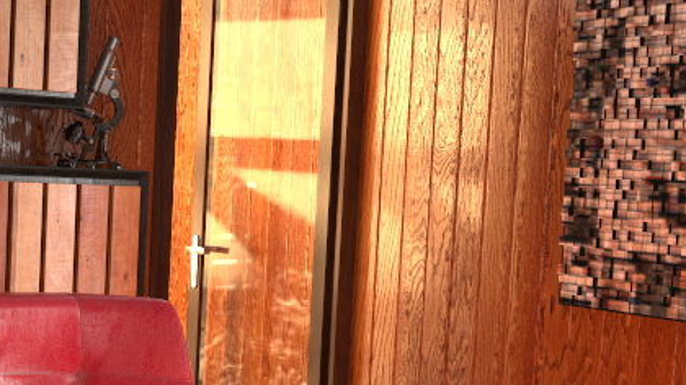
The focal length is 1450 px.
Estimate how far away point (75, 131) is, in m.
3.757
